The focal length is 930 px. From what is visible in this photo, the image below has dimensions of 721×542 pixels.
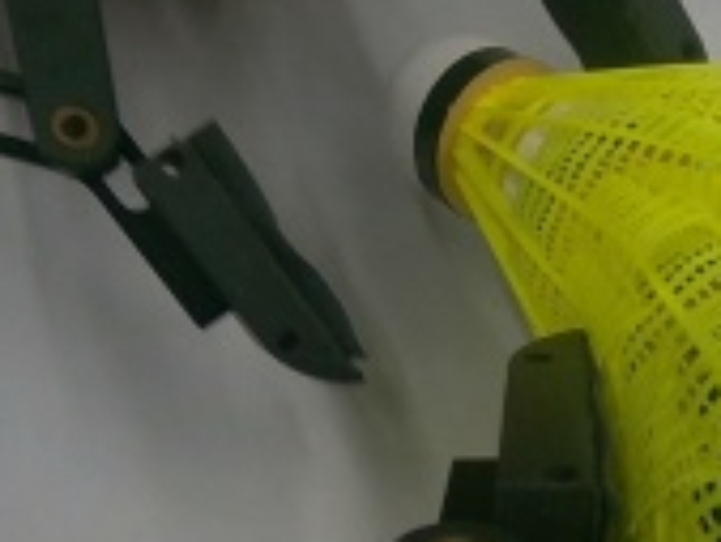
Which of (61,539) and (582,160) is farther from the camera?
(61,539)

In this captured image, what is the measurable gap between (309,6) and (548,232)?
5.03 inches

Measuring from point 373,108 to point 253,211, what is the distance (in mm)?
74

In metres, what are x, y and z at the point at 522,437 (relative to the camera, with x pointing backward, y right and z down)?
(-0.081, 0.014, 0.015)

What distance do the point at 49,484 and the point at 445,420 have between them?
0.06m

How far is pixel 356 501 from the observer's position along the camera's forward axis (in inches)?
6.05

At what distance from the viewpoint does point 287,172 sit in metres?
0.19

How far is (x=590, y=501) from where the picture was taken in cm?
7.3

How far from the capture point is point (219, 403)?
165 millimetres

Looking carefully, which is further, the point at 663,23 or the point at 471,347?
the point at 471,347

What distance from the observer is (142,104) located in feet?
0.67

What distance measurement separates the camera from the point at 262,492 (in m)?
0.15

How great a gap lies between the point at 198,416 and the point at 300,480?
0.02 metres

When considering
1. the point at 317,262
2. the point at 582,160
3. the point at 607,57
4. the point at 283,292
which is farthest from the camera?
the point at 317,262

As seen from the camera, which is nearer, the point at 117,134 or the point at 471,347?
the point at 117,134

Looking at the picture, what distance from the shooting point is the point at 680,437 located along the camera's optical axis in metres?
0.07

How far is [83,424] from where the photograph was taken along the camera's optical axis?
0.16 meters

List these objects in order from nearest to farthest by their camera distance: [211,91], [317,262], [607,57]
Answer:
[607,57] < [317,262] < [211,91]

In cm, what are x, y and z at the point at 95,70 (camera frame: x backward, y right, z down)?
(-12.9, -3.2, -2.5)

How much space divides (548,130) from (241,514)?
0.261 ft

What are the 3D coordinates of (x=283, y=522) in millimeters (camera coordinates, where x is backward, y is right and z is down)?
(-152, -12, 40)

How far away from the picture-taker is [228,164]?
0.14 meters

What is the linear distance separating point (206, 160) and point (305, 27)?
0.306ft
